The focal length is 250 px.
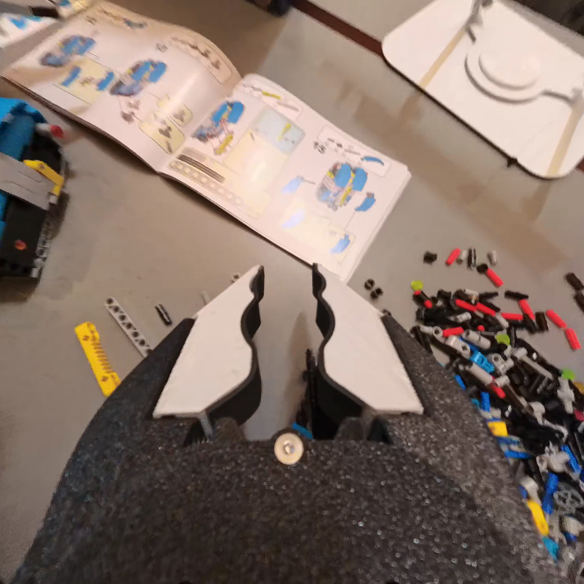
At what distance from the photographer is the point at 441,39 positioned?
0.860ft

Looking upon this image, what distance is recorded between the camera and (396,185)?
0.219 meters

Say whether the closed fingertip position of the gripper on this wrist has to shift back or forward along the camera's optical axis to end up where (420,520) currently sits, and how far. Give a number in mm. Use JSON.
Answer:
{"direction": "back", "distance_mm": 110}

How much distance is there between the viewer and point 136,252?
195mm

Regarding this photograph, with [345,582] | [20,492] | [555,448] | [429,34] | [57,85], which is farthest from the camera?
[429,34]

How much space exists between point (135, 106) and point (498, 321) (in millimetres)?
340

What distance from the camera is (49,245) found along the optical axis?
7.56 inches

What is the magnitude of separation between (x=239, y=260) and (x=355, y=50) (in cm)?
26.0

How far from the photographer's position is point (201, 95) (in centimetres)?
22.0

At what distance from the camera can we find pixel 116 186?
207 millimetres

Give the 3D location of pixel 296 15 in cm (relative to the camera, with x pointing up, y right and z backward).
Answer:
(30.0, 0.5, -26.6)

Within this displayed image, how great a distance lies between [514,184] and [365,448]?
0.958 feet

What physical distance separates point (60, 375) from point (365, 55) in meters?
0.398

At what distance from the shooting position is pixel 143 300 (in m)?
0.186

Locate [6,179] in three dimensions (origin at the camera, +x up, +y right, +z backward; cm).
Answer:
(7.3, -18.5, -15.9)

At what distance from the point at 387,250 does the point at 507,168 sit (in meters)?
0.149

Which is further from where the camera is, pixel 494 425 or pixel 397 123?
pixel 397 123

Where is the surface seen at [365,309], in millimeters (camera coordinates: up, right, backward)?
(-7, 29, -97)

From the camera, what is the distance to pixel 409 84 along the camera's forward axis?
0.823ft

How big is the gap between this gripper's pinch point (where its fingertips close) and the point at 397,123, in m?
0.201

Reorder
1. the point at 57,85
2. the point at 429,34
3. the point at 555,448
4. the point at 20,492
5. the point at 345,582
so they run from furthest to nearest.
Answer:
the point at 429,34, the point at 57,85, the point at 555,448, the point at 20,492, the point at 345,582

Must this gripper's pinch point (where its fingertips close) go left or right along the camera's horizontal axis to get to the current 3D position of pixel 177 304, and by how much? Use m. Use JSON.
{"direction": "left", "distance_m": 0.086}

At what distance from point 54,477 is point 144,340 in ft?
0.319

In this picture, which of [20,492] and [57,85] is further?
[57,85]

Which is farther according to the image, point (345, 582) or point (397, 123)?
point (397, 123)

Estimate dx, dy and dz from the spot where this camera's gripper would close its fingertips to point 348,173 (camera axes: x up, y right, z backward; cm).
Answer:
(9.0, 5.1, -6.7)

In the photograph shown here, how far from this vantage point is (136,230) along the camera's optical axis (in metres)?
0.199
